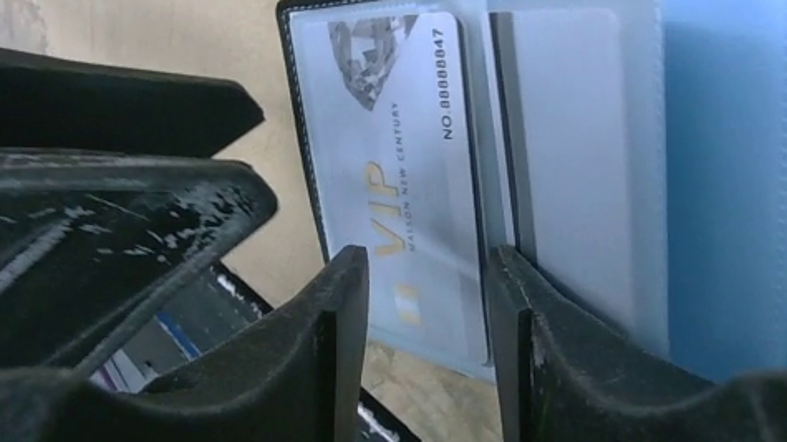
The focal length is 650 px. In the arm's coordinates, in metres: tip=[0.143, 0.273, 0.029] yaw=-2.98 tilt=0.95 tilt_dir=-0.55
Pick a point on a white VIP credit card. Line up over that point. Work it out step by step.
White VIP credit card: at (380, 76)
Spot straight below the gripper: (453, 248)
Error right in the picture ≈ -0.022 m
Error up in the picture ≈ 0.039 m
Picture right, in the arm's axes = (cos(yaw), sin(yaw)) = (cos(-2.98), sin(-2.98)) = (-0.987, -0.161)
Picture up, in the arm's axes = (-sin(yaw), cos(yaw)) = (0.161, -0.987)
Move = error right * picture right + error up * picture up = -0.022 * (-0.987, -0.161) + 0.039 * (0.161, -0.987) = (0.028, -0.035) m
New position = tip + move = (0.143, 0.273) + (0.028, -0.035) = (0.171, 0.238) m
Length of the move = sqrt(0.028^2 + (-0.035)^2) = 0.045 m
Lined up to begin with (within 0.02 m)? 0.045 >= 0.02, so no
